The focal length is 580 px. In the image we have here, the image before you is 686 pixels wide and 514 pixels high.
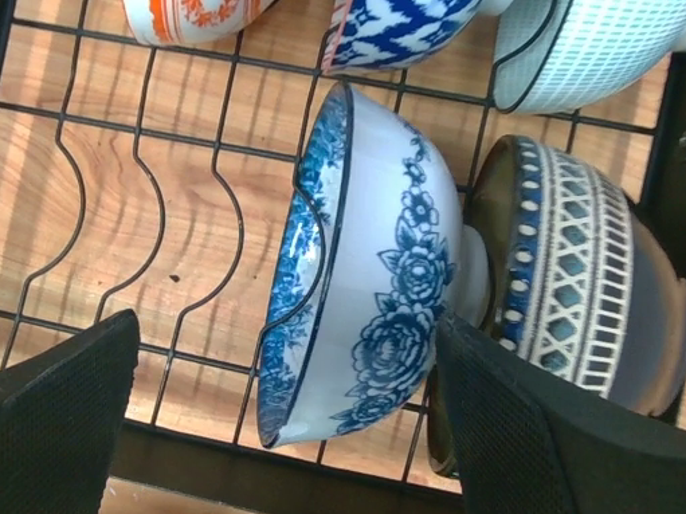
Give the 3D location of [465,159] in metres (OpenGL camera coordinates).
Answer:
(0.053, 0.043, -0.258)

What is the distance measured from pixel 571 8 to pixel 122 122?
195 millimetres

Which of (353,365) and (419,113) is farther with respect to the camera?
(419,113)

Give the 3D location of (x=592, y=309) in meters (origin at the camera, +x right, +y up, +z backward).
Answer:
(0.061, -0.013, -0.145)

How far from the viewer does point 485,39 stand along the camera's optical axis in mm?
257

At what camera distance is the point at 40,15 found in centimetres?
26.6

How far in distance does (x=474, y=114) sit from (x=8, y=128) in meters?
0.219

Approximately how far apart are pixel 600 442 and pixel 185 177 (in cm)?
22.5

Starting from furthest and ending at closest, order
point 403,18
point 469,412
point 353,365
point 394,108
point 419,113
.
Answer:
1. point 419,113
2. point 394,108
3. point 403,18
4. point 353,365
5. point 469,412

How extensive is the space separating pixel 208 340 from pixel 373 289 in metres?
0.139

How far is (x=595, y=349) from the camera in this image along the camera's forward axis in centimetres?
14.5

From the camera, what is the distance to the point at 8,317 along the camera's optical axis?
0.242m

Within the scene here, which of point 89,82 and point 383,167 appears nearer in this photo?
point 383,167

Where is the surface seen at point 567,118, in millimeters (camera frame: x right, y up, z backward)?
(90, 56, -237)

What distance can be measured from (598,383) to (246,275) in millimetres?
157

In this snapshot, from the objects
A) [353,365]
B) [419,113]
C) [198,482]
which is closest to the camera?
[353,365]

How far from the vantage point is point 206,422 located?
262 millimetres

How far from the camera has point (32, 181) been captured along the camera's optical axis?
0.870ft

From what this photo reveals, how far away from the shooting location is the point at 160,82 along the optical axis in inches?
10.28

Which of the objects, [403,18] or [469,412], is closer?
[469,412]

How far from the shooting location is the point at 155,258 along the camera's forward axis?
10.28 inches

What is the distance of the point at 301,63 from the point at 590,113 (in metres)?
0.128

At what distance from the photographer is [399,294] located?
145 mm
